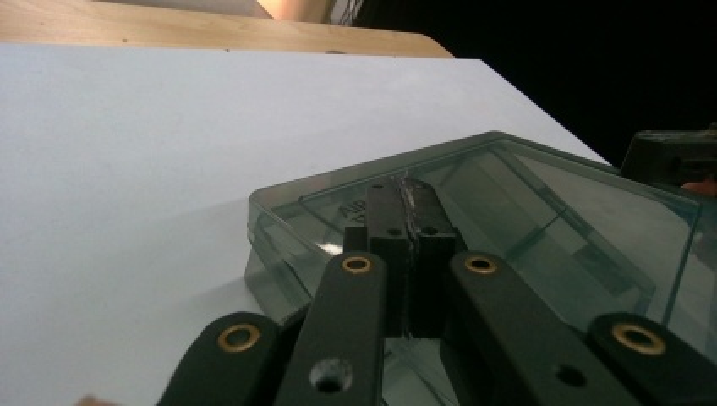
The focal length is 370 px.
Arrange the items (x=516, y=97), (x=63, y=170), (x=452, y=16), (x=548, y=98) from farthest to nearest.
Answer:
(x=452, y=16)
(x=548, y=98)
(x=516, y=97)
(x=63, y=170)

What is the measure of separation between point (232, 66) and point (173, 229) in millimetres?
154

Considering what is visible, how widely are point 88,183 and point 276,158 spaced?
0.313 feet

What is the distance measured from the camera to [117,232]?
153 mm

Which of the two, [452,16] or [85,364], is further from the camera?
[452,16]

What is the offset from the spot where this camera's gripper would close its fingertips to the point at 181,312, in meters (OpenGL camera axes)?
(-0.079, -0.040, -0.031)

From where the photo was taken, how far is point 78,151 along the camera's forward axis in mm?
172

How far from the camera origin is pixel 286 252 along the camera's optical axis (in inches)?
4.54

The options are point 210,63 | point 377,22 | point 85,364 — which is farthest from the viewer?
point 377,22

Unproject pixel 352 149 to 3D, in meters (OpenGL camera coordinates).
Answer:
(-0.004, 0.038, -0.262)

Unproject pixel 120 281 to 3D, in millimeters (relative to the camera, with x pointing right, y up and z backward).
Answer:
(-92, -30, -141)

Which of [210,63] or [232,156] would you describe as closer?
[232,156]

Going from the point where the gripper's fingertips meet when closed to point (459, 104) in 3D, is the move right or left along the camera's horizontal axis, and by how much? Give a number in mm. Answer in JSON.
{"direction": "right", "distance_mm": 99}

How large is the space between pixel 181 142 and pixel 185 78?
0.06m

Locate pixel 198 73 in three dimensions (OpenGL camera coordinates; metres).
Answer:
(-0.109, 0.089, -0.249)

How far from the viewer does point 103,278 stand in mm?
139

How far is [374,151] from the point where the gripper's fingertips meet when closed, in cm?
16.5

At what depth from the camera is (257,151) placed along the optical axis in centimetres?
22.1

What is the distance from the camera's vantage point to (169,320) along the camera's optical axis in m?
0.14

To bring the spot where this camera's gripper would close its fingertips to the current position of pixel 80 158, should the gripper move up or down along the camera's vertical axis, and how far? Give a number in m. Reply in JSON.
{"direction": "up", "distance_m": 0.023}

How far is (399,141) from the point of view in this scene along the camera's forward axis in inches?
11.67

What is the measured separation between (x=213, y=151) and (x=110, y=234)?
0.237ft

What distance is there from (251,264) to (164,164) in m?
0.08

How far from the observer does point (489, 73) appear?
51.3cm

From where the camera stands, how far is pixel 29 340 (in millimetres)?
118

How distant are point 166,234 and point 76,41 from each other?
0.635ft
